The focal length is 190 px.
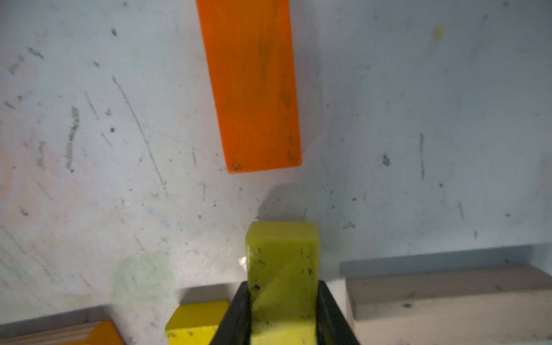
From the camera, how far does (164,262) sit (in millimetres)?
101

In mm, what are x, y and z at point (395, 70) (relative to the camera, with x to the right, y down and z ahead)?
(44, -38, 73)

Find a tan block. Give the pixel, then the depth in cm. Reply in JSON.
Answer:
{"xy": [448, 298], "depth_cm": 8.5}

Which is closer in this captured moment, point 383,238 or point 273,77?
point 273,77

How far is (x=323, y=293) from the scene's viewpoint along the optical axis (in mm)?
82

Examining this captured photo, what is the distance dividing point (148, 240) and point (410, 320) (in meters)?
0.130

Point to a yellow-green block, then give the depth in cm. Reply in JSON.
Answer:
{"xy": [282, 254], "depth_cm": 7.3}

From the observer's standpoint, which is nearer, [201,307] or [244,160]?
[244,160]

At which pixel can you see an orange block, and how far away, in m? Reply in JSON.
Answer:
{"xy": [254, 89], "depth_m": 0.065}

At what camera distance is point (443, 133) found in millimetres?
79

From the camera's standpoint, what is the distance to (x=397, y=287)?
9.2cm

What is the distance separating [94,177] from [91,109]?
29 millimetres

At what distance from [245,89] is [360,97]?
4.4 cm

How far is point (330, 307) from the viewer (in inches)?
2.94

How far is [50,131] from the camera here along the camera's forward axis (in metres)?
0.086

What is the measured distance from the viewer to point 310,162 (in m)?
0.083

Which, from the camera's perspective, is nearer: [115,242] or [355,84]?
[355,84]

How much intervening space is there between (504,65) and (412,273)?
3.50 inches

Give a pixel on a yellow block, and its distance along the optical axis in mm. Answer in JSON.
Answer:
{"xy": [194, 323], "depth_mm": 96}

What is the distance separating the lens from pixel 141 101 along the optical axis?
8.1 centimetres

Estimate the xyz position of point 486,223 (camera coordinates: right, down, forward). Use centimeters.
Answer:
(9.5, 1.9, 8.8)
